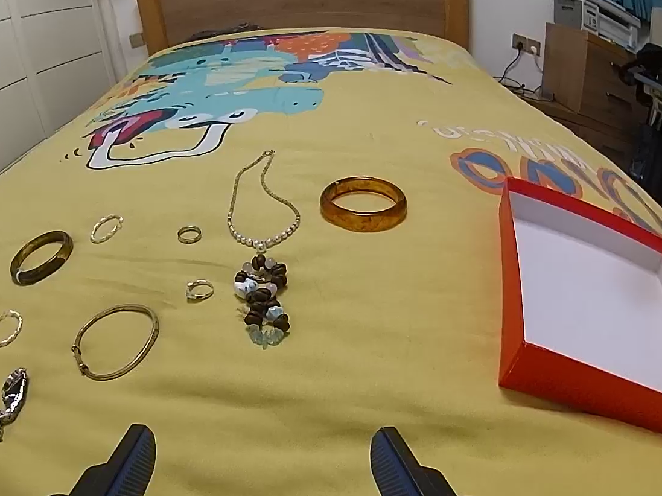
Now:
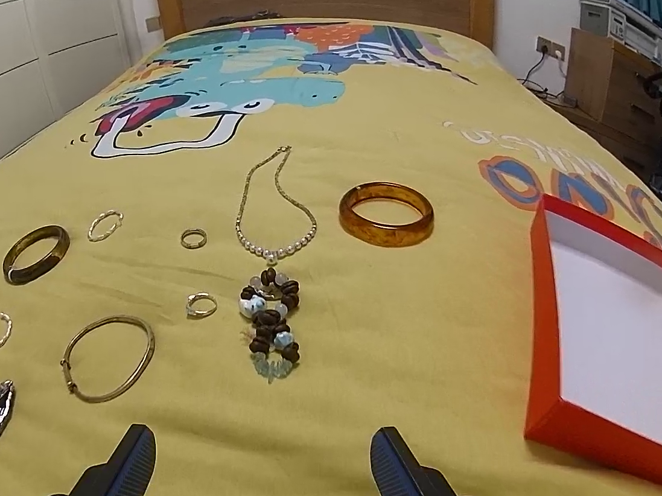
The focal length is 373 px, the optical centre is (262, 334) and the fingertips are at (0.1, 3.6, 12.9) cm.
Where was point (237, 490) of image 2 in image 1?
[240, 440]
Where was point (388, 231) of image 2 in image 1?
[364, 218]
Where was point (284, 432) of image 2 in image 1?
[279, 388]
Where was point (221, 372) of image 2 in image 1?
[220, 343]
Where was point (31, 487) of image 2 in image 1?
[50, 462]
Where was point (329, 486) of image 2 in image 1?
[323, 432]
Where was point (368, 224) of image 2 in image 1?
[346, 213]
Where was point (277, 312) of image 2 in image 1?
[268, 290]
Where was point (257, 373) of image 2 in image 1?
[253, 342]
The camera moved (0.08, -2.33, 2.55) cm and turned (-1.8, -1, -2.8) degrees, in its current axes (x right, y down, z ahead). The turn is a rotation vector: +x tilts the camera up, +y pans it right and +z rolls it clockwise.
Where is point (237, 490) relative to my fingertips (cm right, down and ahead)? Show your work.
Same point in image 1: (240, 440)
Lens distortion: too large to triangulate
Depth: about 15.9 cm
Right of the camera: about -1.1 cm
Down from the camera: about 7.1 cm
From the fingertips = (right, down, depth) - fingertips = (-1.1, 7.1, 15.9) - (0.1, 3.6, 12.9) = (-1.2, 3.5, 3.0) cm
Between the fingers? no
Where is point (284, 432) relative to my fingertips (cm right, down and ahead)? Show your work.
Same point in image 1: (279, 388)
Lens distortion: small
Without the rotation = (279, 388) rotated by (1.8, 1, 2.8) degrees = (283, 377)
Disparity in y = 377 - 432 = -55 px
Pixels from centre = 377 - 334 = 43 px
Depth = (focal length * move down - pixels from centre * move ahead) / disparity = (373 * (-2.33) - 43 * 2.55) / (-55) = (-869.09 - 109.65) / (-55) = -978.74 / (-55) = 17.8 cm
Right of the camera = (x - centre x) * depth / focal length = (284 - 262) * 17.8 / 373 = 1.0 cm
Down from the camera = (y - centre y) * depth / focal length = (432 - 334) * 17.8 / 373 = 4.7 cm
From the fingertips = (right, down, depth) - fingertips = (1.0, 4.7, 17.8) - (0.1, 3.6, 12.9) = (0.9, 1.1, 4.9) cm
Between the fingers? no
